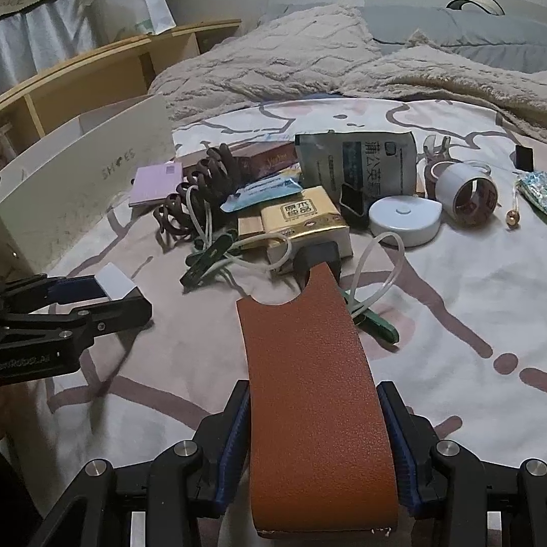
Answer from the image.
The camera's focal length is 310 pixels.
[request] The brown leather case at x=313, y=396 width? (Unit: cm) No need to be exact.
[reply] 4 centimeters.
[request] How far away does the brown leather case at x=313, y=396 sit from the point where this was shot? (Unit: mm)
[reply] 100 millimeters.
